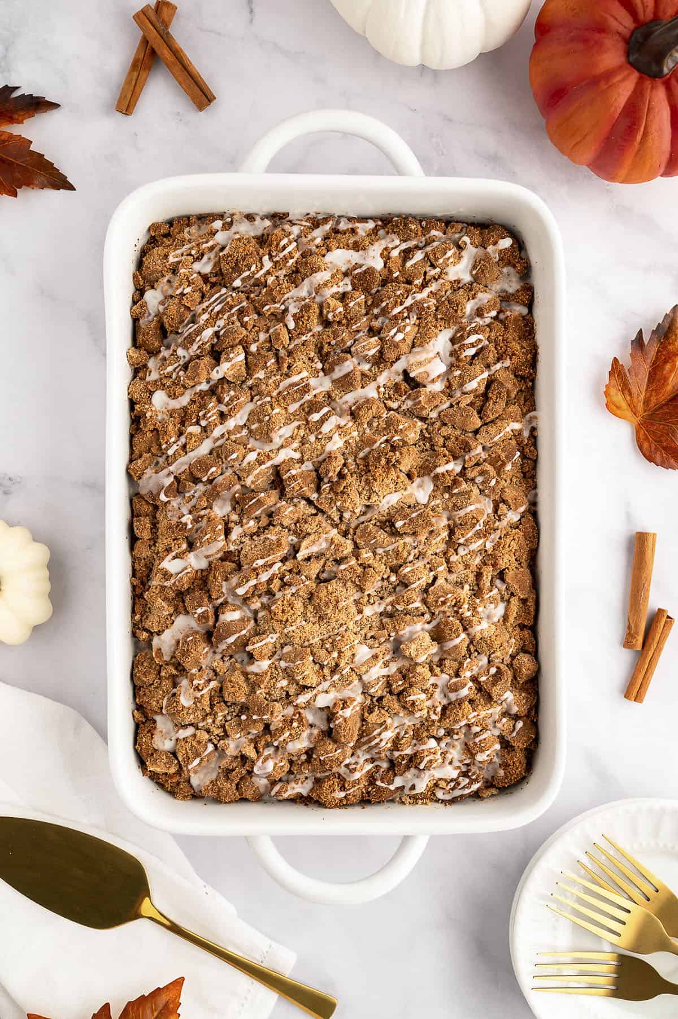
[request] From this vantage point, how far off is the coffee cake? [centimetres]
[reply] It's about 61.7 cm away.
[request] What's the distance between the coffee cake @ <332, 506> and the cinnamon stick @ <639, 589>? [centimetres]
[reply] I'd say 20.0 cm.
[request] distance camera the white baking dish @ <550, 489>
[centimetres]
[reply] Roughly 61.5 cm from the viewpoint.
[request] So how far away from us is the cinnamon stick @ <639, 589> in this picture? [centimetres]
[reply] The depth is 68.2 cm.
